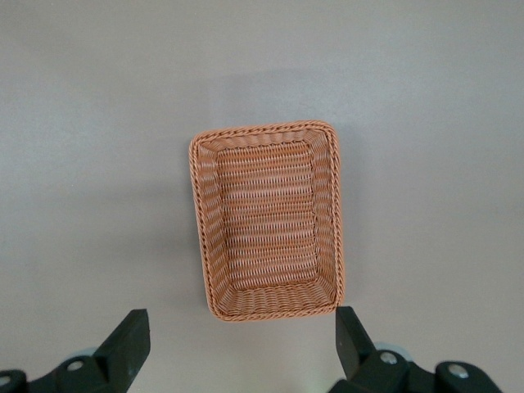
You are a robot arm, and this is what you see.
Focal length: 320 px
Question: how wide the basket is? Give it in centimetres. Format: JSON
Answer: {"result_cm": 24.3}

